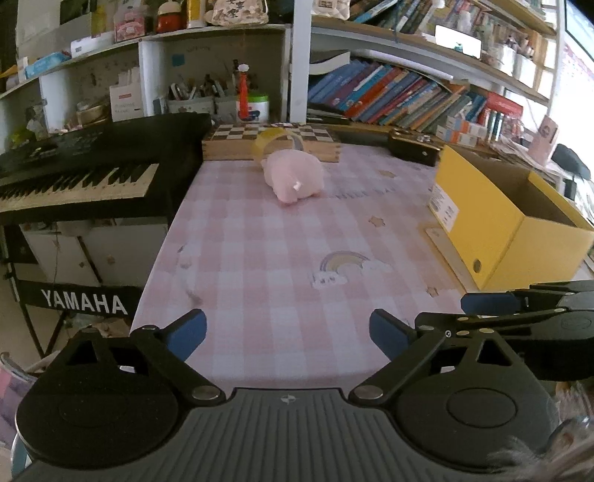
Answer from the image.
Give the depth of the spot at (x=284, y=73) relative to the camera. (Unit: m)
0.617 meters
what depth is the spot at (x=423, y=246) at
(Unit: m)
0.353 meters
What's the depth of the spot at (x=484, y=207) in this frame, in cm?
28.6 centimeters
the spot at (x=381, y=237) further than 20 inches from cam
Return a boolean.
false
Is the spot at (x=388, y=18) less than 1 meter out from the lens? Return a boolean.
true
